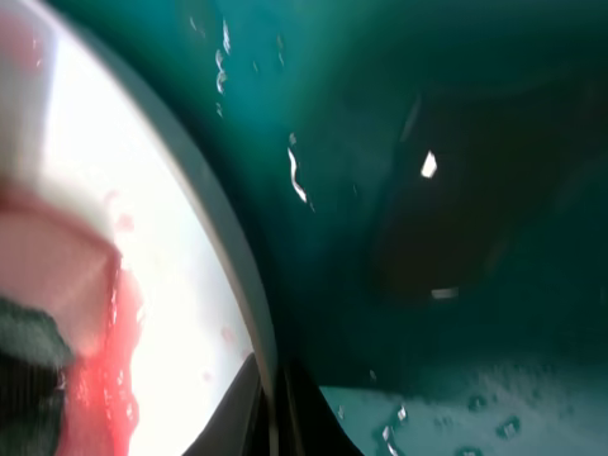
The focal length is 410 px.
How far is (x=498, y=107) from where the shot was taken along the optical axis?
0.07m

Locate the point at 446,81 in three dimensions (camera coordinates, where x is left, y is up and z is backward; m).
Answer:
(-0.024, 0.024, -0.070)

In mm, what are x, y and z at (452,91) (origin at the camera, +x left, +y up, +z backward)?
(-25, 23, -70)

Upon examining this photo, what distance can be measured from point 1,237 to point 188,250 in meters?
0.06

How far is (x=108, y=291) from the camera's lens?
0.11 metres

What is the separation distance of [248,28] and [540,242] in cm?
6.5

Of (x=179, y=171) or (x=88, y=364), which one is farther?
(x=88, y=364)

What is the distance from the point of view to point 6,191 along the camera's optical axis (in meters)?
0.11

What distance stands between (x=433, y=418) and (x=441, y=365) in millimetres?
14

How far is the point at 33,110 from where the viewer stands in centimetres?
9.9

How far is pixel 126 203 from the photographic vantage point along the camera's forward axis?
98mm

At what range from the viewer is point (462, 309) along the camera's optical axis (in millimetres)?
81

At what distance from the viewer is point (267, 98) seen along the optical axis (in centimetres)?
8.1

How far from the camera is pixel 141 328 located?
0.11 meters

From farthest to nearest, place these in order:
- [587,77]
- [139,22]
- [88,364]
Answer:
[88,364] → [139,22] → [587,77]

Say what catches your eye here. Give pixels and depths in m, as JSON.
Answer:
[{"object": "sponge", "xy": [24, 265], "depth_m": 0.104}, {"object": "wet tray floor", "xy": [479, 190], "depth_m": 0.074}]

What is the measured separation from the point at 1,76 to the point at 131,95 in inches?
1.61

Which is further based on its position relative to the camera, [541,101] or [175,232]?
[175,232]
